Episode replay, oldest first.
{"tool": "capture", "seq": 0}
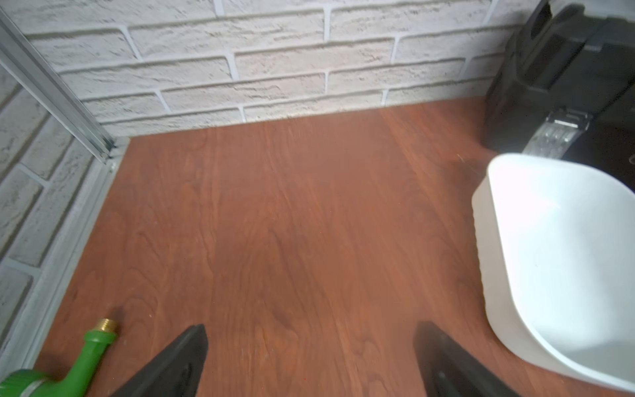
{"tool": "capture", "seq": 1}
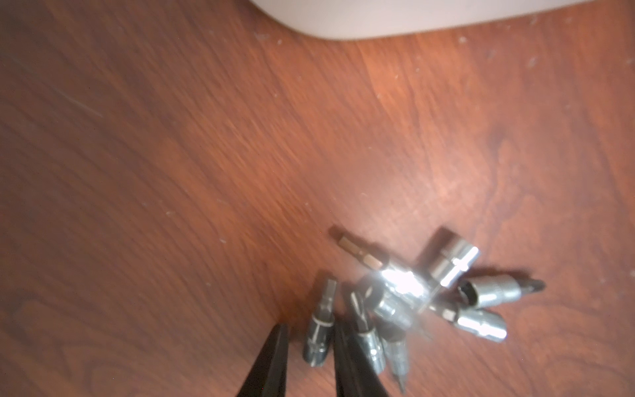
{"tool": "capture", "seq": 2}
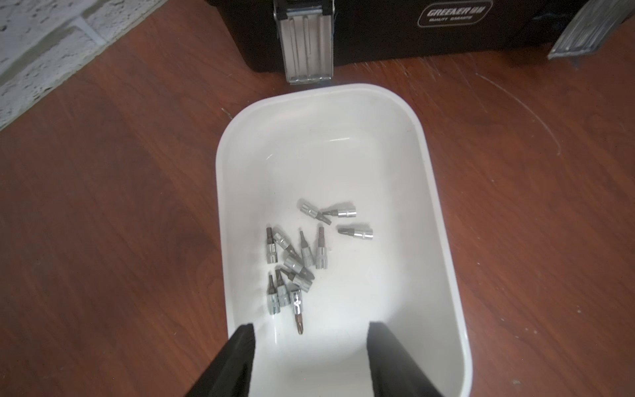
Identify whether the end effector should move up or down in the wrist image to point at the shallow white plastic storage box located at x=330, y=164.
up
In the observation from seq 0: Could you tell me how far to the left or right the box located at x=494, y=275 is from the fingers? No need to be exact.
right by 203 mm
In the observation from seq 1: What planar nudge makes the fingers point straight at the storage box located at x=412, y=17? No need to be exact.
right by 31 mm; up by 105 mm
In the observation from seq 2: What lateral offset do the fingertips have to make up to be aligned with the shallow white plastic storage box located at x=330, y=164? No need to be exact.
right by 19 mm
